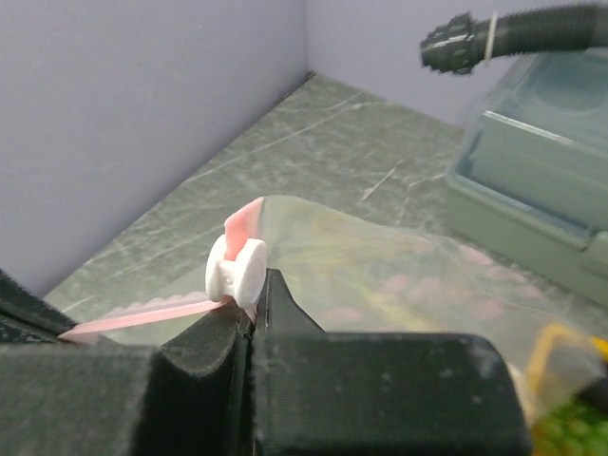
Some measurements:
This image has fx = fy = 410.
(1) Straight-line distance, the spot at pixel [75, 59] to the spot at pixel [514, 29] in centimeters? No need to be exact. Format: JSON
Solution: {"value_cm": 52}
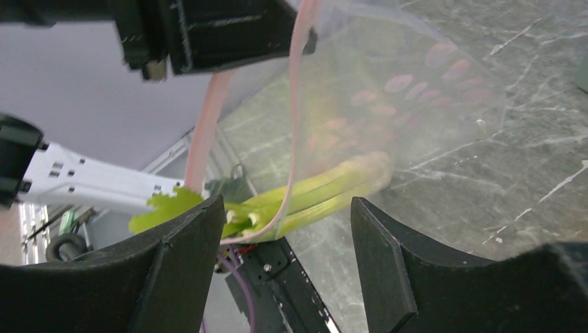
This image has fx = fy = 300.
(2) Straight-line distance, the spot at pixel [94, 107] to the spot at pixel [349, 262] in centimeters? No need to be exact. Format: JSON
Solution: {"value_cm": 54}
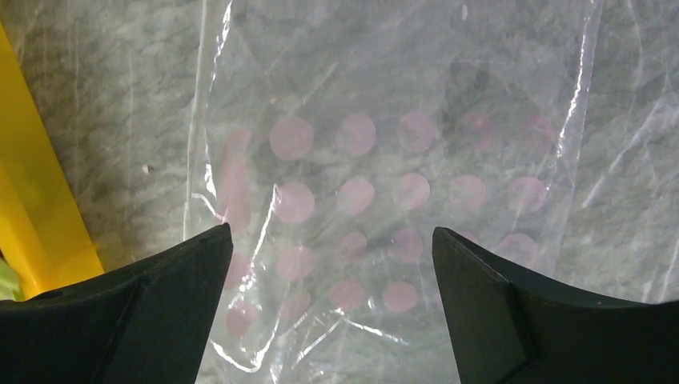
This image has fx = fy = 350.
(3) Straight-line distance, the spot at pixel [347, 292] to the spot at pixel [290, 71] in centimeters? No need to be exact. Format: JSON
Solution: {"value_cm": 16}
